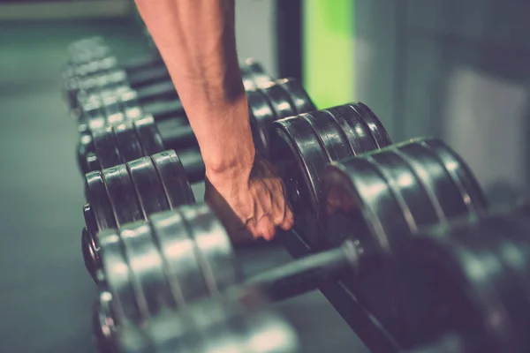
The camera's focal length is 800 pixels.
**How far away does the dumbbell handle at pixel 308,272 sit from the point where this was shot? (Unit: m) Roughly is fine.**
0.82 m

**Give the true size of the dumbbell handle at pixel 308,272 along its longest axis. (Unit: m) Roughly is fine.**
0.12 m

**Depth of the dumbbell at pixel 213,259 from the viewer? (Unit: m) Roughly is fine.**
0.76 m

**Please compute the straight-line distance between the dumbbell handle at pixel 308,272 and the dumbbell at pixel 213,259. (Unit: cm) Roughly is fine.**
11 cm

